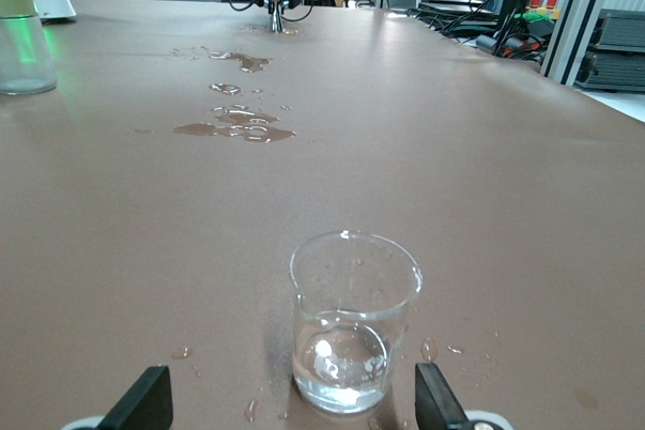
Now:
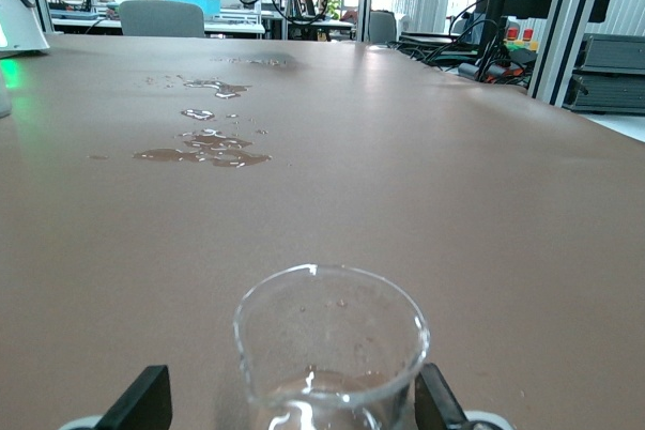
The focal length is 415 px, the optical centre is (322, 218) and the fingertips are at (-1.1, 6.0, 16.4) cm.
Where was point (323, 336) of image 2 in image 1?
[344, 286]
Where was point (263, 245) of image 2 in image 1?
[291, 215]
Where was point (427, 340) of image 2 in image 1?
[420, 281]
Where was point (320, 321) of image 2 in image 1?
[341, 276]
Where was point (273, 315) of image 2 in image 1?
[303, 270]
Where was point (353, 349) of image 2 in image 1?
[367, 296]
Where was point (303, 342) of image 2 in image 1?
[328, 291]
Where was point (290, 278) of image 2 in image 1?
[318, 241]
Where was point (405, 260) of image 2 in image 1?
[413, 228]
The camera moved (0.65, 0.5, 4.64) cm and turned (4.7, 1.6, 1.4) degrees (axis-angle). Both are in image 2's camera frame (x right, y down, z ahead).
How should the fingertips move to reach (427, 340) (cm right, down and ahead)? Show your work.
In image 1: (420, 281)
Lens distortion: small, but the point shifts too little to triangulate reliably
Estimated depth: about 18.6 cm
Right of the camera = (x - centre x) * depth / focal length = (427 - 322) * 18.6 / 415 = 4.7 cm
Down from the camera = (y - centre y) * depth / focal length = (340 - 218) * 18.6 / 415 = 5.5 cm
Offset = (right, down, depth) - fingertips = (4.7, 5.5, 18.6) - (-1.1, 6.0, 16.4) = (5.8, -0.5, 2.2) cm
Between the fingers? no
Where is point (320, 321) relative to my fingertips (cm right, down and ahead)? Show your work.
In image 1: (341, 276)
Lens distortion: small
Without the rotation = (341, 276) rotated by (-4.7, -1.6, -1.4) degrees = (331, 311)
Parallax in x = 331 - 320 = 11 px
Pixels from centre = 331 - 322 = 9 px
Depth = (focal length * move right - pixels from centre * move ahead) / parallax = (415 * 0.65 - 9 * 4.64) / 11 = (269.75 - 41.76) / 11 = 227.99 / 11 = 20.7 cm
Right of the camera = (x - centre x) * depth / focal length = (320 - 322) * 20.7 / 415 = -0.1 cm
Down from the camera = (y - centre y) * depth / focal length = (321 - 218) * 20.7 / 415 = 5.1 cm
Offset = (right, down, depth) - fingertips = (-0.1, 5.1, 20.7) - (-1.1, 6.0, 16.4) = (1.0, -0.9, 4.3) cm
Between the fingers? no
